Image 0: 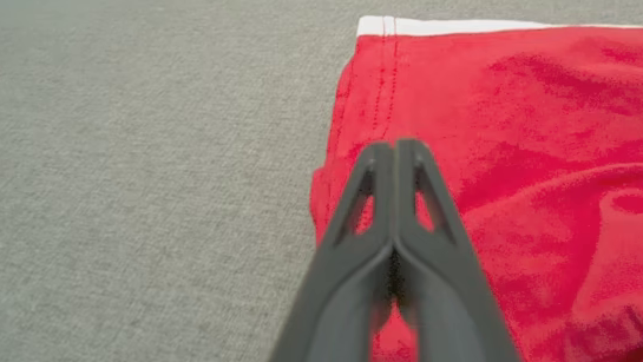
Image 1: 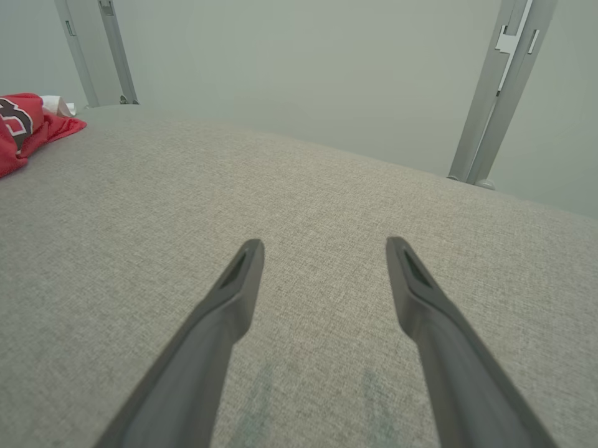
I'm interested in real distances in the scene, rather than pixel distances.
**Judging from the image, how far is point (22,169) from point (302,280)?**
0.316 m

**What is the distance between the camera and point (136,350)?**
0.152 m

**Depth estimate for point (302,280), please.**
0.185 m

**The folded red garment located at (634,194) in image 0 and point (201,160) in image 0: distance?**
0.191 m

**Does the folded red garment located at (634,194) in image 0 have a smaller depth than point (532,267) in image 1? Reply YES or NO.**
YES

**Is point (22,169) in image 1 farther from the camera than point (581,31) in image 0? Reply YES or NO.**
YES

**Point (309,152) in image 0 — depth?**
0.267 m

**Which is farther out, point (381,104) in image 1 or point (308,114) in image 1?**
point (308,114) in image 1

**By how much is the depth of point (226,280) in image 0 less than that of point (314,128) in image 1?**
0.494 m

